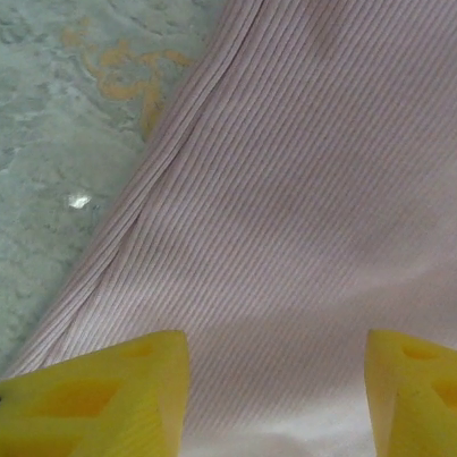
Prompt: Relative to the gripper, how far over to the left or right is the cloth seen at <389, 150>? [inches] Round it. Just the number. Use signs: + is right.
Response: 1

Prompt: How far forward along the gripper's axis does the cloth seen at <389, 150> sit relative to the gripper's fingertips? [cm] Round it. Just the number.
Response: 3

